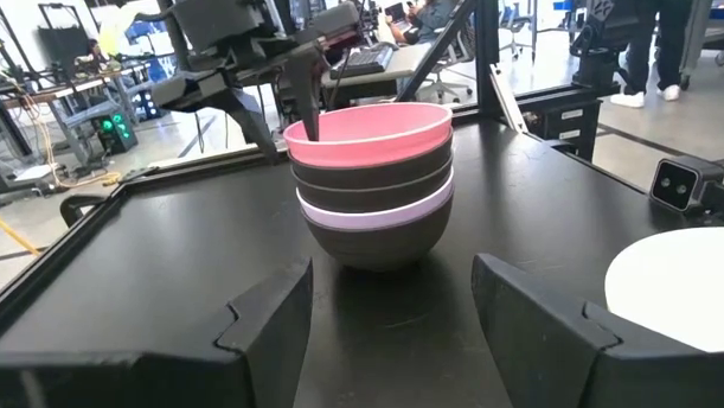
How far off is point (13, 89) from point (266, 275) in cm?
434.8

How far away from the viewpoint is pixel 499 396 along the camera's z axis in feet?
0.817

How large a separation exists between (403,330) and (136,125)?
5.598 metres

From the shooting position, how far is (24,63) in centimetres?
357.3

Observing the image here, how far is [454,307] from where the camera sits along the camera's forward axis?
0.327 meters

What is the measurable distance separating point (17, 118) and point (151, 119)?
67.05 inches

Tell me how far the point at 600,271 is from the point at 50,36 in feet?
16.509

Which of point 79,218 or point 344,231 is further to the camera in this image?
point 79,218

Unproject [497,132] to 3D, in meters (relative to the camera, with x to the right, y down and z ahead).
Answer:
(0.239, -0.127, 0.681)

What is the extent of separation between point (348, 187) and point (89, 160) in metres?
4.455

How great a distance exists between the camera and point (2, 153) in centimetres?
356.1

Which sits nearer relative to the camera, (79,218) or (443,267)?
(443,267)

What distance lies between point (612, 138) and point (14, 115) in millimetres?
5139

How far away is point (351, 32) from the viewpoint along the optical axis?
307 millimetres

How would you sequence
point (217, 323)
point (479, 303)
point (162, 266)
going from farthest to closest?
1. point (162, 266)
2. point (479, 303)
3. point (217, 323)

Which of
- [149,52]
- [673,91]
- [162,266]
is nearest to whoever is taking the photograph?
[162,266]

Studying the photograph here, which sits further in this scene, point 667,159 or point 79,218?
point 79,218

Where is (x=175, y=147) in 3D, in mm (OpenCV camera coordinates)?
(-1910, -577, 3912)

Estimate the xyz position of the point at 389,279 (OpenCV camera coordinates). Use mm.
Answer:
(26, 74, 375)

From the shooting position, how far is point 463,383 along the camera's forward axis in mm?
262

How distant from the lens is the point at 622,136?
2.633 m

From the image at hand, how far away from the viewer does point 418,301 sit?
34.0 centimetres

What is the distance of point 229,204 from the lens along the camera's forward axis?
0.596 meters
